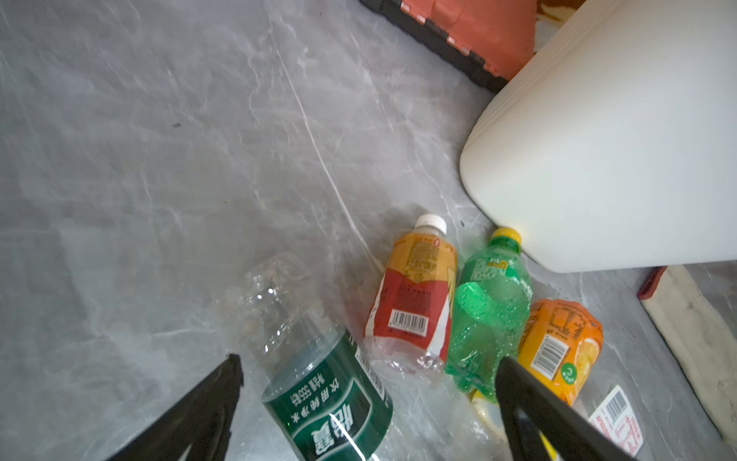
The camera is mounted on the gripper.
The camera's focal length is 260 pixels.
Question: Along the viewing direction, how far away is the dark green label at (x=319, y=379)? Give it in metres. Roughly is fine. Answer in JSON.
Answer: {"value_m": 0.14}

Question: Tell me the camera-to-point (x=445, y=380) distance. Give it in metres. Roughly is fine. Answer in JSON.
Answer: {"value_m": 0.24}

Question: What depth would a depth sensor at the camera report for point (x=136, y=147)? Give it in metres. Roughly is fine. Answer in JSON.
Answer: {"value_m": 0.20}

